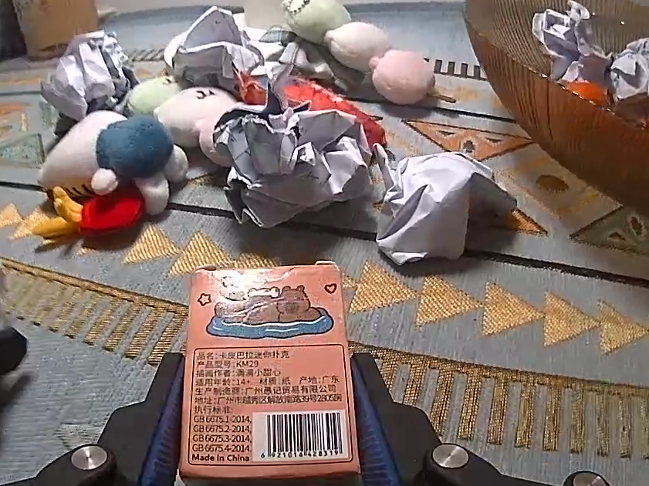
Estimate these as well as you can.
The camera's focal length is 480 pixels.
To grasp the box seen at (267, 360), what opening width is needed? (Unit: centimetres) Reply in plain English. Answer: Around 3.8 cm, I'd say.
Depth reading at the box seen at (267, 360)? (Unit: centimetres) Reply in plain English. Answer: Its depth is about 10.9 cm.
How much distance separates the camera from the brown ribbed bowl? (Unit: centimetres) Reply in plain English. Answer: It's 15.8 cm away.
